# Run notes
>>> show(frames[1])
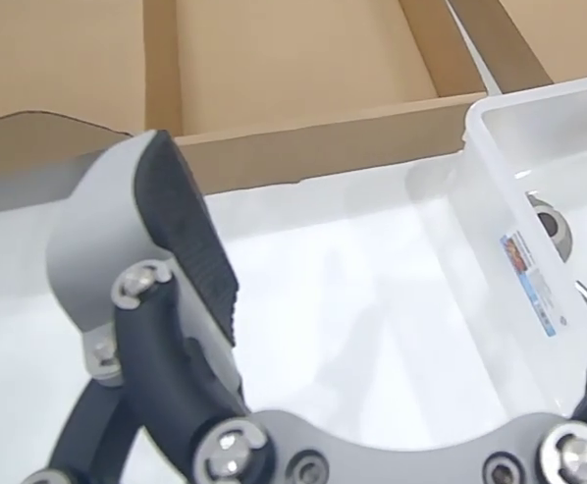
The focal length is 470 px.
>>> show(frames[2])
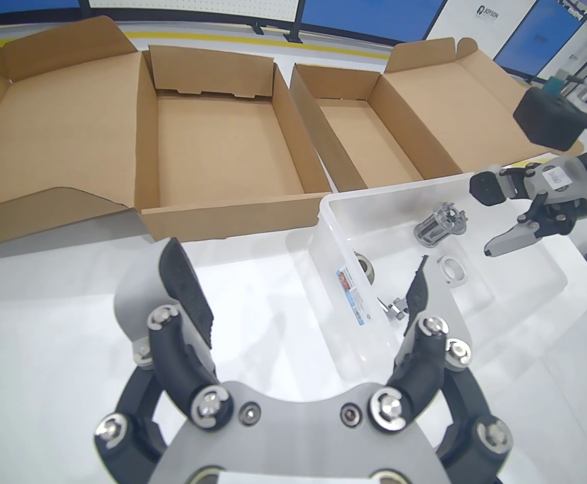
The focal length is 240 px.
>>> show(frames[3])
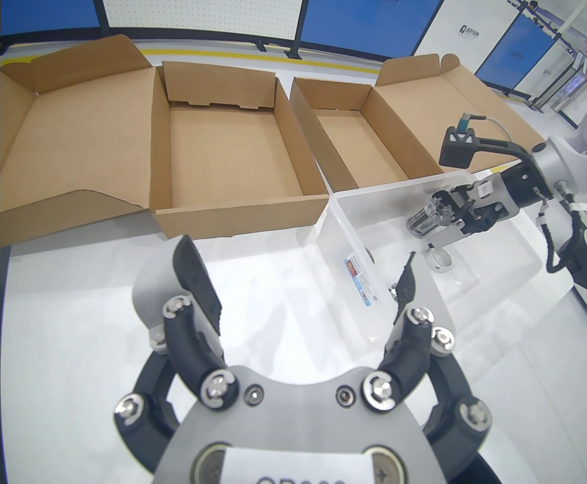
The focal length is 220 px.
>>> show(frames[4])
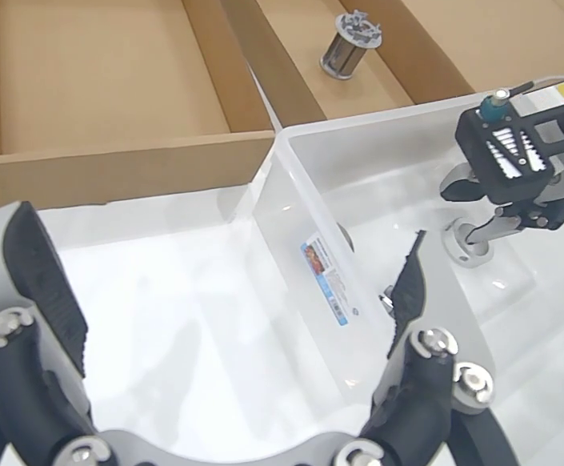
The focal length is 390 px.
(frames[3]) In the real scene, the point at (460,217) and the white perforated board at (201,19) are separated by 55 inches, point to point.
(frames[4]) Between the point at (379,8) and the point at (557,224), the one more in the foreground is the point at (557,224).
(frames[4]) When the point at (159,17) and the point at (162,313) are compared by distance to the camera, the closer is the point at (162,313).
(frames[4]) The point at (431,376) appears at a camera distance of 3 inches.
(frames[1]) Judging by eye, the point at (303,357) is 12 inches from the camera.
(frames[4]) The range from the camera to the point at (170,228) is 12 inches.
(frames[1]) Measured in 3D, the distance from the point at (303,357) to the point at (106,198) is 9 inches.
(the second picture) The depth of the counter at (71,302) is 9 inches.
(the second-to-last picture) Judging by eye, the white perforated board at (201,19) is 38 inches from the camera.
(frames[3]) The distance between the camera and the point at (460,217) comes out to 12 inches.
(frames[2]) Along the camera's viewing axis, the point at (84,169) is 9 inches out.
